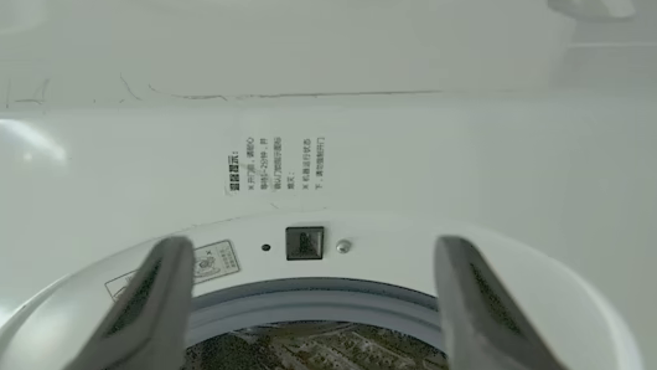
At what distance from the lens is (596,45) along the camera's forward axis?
0.341 meters

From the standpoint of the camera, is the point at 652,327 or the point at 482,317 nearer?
the point at 482,317

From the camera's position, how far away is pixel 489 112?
0.958 ft

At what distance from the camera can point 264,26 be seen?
1.171 ft

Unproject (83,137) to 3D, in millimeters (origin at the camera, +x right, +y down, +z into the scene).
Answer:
(-113, -22, 279)

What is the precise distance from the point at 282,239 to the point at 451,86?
126mm

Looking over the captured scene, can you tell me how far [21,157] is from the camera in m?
0.281

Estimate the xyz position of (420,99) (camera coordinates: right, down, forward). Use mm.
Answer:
(42, -39, 287)

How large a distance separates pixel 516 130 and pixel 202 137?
0.149 metres

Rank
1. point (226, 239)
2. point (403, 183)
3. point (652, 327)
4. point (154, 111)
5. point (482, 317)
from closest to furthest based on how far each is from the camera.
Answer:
point (482, 317), point (154, 111), point (403, 183), point (226, 239), point (652, 327)

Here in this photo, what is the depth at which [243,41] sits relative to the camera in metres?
0.335

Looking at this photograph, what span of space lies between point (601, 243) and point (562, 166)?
6.3cm

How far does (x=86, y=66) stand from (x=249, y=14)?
0.367 ft

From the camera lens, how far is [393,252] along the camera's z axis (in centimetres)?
35.9

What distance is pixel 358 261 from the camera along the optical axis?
36.1 centimetres

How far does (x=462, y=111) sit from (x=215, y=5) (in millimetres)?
184

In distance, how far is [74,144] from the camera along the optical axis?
280 millimetres

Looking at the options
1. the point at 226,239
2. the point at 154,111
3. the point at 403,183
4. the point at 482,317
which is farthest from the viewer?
the point at 226,239

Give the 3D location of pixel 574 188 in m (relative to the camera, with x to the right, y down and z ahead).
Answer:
(0.127, 0.002, 0.321)

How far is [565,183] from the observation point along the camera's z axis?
31.8 centimetres

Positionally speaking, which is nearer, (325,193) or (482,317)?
(482,317)

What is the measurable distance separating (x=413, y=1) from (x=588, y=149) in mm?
154
